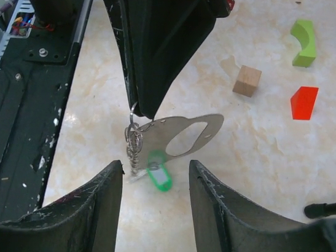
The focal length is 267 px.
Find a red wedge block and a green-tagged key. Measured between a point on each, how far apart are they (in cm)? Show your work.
Red wedge block: at (304, 102), depth ≈ 37.6 cm
Green-tagged key: at (158, 176), depth ≈ 34.6 cm
Offset in the image plane ≈ 23.0 cm
Depth offset = 37.6 - 34.6 = 3.0 cm
Straight-line distance = √(offset in the image plane² + depth offset²) = √(23.0² + 3.0²) = 23.2 cm
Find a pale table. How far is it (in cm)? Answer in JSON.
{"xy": [247, 184], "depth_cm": 34.9}
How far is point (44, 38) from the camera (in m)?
0.433
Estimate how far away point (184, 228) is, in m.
0.327
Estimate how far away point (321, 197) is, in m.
0.342
